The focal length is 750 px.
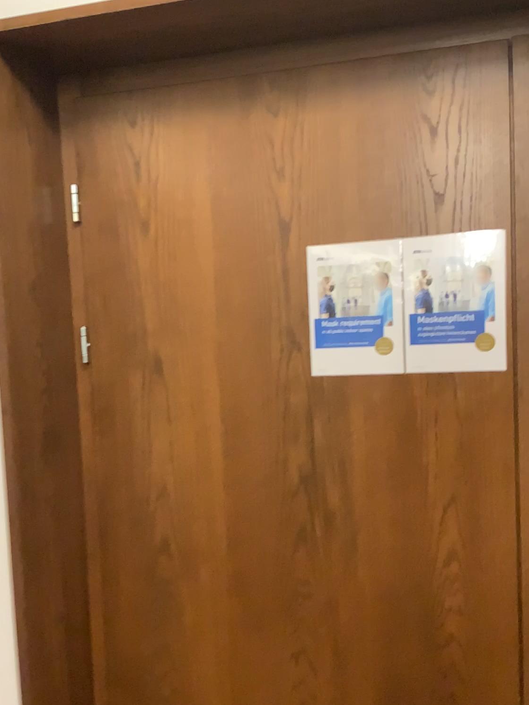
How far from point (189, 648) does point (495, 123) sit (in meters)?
1.41

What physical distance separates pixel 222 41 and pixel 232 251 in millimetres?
462

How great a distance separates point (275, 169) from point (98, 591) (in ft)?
3.81

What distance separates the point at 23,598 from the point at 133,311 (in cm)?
72

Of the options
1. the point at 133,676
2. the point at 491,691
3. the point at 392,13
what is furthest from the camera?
the point at 133,676

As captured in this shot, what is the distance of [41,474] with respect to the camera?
176cm

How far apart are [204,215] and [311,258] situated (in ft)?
0.91

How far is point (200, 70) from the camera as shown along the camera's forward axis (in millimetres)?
1793

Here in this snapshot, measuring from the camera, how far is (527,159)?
5.18ft

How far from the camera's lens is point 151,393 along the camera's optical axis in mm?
1839

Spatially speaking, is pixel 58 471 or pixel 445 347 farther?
pixel 58 471

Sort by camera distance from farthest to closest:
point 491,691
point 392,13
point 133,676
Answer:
point 133,676, point 491,691, point 392,13

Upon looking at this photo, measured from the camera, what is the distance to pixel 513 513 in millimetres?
1632

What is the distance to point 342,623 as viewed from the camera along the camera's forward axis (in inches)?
68.9

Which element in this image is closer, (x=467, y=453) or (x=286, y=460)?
(x=467, y=453)

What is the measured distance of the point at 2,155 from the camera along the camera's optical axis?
1.68 m

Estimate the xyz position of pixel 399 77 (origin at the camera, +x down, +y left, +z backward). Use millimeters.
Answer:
(-599, -295, -1661)

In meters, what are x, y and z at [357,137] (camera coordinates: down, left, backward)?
(-0.47, -0.20, -1.68)

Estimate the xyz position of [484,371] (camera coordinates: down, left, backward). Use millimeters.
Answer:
(42, -476, -1625)

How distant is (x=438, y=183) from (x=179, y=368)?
728 mm

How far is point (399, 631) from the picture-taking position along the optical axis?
67.8 inches

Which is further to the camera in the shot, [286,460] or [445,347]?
[286,460]

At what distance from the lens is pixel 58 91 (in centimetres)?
182
